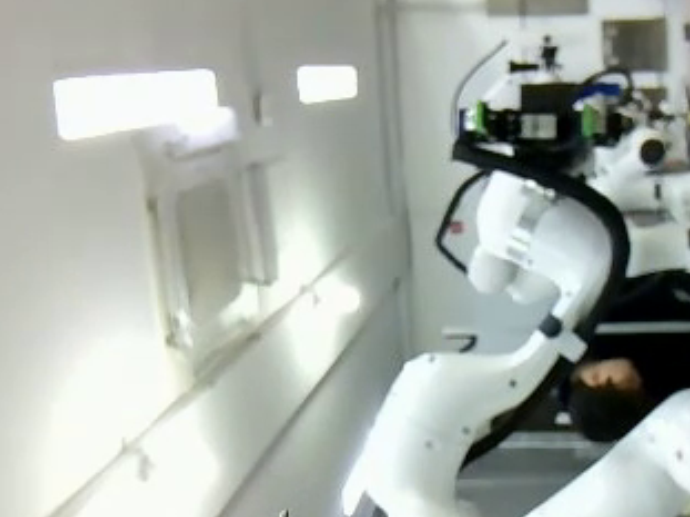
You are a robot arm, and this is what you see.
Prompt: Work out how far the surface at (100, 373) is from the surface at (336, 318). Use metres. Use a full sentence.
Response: The straight-line distance between the surface at (100, 373) and the surface at (336, 318) is 1.98 metres.

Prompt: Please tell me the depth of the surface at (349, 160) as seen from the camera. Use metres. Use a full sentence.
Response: Judging by eye, the surface at (349, 160) is 4.68 metres from the camera.

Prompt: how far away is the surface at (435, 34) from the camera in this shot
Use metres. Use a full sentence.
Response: From the viewpoint of this photo, the surface at (435, 34) is 5.63 metres away.

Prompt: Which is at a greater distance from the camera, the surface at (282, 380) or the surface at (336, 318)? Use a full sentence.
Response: Between the surface at (282, 380) and the surface at (336, 318), the object deeper in the scene is the surface at (336, 318).

